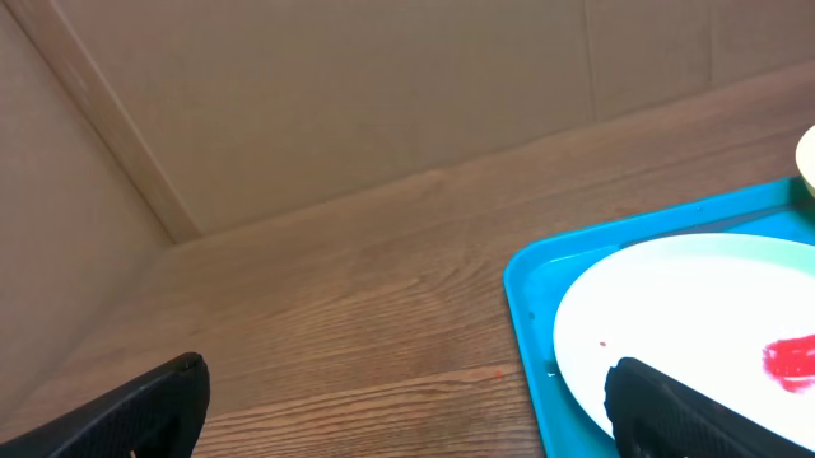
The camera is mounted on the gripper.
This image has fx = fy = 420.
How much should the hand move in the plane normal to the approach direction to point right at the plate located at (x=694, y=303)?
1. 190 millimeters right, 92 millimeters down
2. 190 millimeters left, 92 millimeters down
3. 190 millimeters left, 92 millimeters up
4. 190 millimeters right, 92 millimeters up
1

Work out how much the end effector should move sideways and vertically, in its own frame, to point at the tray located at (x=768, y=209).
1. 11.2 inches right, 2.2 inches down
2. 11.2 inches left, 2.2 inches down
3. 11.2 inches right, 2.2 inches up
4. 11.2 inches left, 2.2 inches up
1

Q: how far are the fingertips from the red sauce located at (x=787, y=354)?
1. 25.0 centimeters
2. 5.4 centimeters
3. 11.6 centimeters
1

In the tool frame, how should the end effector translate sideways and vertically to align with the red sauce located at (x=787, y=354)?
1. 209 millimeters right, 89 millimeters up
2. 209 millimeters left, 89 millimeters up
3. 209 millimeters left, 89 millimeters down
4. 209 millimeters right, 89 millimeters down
4

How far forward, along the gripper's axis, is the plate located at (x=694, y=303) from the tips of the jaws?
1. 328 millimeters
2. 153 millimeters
2

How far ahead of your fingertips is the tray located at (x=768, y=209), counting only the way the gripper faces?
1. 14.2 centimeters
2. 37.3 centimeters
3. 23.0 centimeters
3

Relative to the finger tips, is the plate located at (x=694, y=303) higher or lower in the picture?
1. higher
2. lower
1

